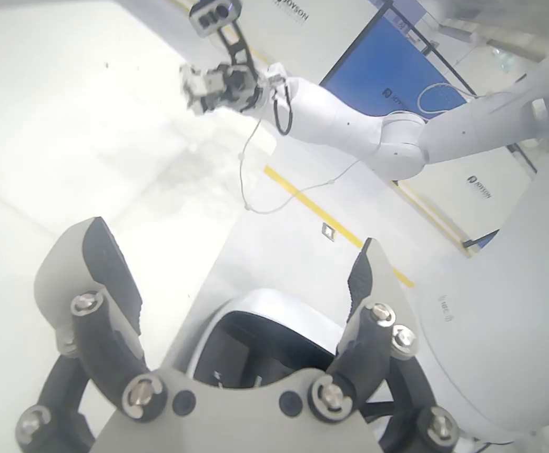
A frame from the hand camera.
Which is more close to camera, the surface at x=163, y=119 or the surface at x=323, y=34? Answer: the surface at x=163, y=119
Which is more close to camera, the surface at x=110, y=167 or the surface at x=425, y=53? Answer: the surface at x=110, y=167
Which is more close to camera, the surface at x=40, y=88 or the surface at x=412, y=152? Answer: the surface at x=40, y=88
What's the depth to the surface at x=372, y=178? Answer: 314.5 centimeters
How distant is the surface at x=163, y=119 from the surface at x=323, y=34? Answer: 278.8 centimeters
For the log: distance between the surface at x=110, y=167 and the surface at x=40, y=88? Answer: 17.7 centimeters
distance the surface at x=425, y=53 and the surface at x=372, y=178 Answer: 129.8 centimeters
